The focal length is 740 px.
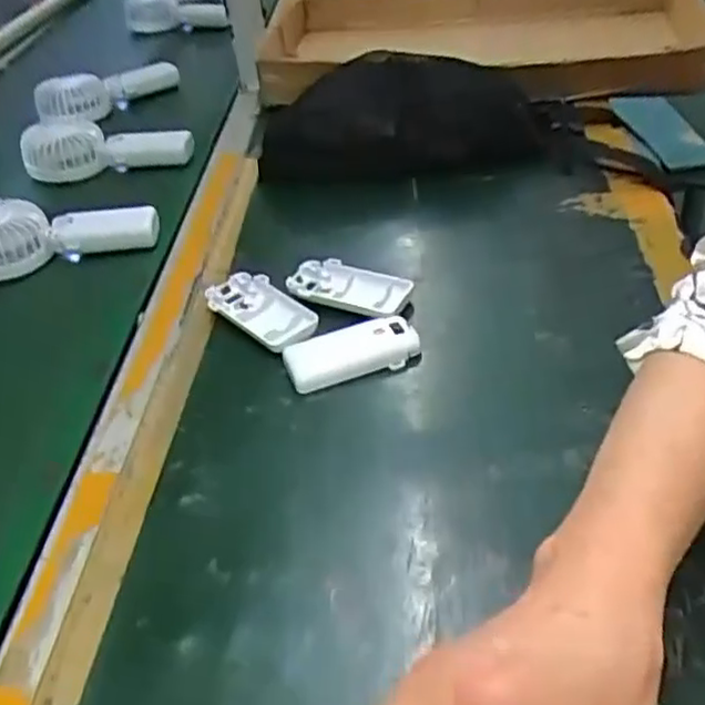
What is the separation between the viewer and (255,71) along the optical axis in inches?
38.65

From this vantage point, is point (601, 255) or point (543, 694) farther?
point (601, 255)

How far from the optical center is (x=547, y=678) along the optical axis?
0.211 m

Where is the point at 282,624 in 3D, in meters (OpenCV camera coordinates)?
(-0.036, 0.137, 0.375)

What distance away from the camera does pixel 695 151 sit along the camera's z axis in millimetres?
1548

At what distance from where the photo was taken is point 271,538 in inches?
16.43

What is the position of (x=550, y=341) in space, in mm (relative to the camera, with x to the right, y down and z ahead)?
(141, -8, 529)

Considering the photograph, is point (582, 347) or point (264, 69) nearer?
point (582, 347)

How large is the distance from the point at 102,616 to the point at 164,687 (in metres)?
0.058

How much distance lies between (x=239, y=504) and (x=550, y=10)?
1.153 m

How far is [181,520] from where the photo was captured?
16.97 inches

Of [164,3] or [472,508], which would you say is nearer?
[472,508]

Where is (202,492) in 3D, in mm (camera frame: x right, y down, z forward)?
(-90, 84, 443)

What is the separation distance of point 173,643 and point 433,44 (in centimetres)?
113.7

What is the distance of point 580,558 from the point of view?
253 millimetres

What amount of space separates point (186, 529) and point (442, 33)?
1043 mm

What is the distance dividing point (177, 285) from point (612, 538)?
0.438m

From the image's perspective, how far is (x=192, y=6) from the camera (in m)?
1.423

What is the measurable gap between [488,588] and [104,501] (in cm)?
22.7

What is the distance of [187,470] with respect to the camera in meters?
0.461

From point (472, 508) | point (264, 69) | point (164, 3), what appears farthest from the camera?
point (164, 3)

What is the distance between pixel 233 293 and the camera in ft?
1.975

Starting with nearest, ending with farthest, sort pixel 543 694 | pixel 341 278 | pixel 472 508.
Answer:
1. pixel 543 694
2. pixel 472 508
3. pixel 341 278
